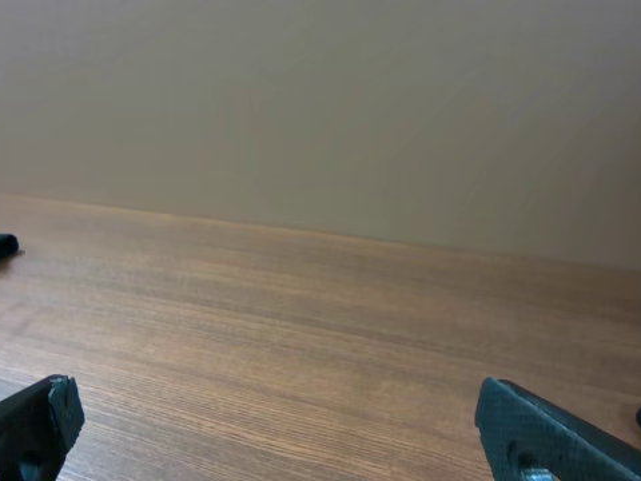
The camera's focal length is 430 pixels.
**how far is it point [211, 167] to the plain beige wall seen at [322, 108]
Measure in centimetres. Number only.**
18.9

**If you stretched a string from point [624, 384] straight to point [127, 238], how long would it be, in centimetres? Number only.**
57.9

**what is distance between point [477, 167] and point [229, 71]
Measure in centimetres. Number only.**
34.3

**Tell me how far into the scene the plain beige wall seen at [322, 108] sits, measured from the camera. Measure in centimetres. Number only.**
56.4

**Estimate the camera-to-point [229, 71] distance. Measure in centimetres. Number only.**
56.7

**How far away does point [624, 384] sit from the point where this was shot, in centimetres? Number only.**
38.6

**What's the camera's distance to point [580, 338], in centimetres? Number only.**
44.0

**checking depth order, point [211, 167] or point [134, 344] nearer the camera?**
point [134, 344]

